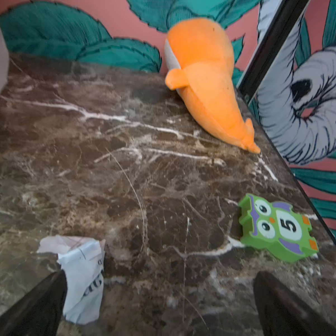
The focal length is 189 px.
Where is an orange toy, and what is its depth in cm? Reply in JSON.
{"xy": [206, 78], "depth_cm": 25.5}
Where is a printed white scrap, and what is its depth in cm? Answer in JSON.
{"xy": [82, 279], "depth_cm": 13.3}
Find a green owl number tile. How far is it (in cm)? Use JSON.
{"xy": [276, 229], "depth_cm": 18.2}
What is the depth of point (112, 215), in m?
0.180
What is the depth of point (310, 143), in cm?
31.3
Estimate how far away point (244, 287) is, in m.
0.164
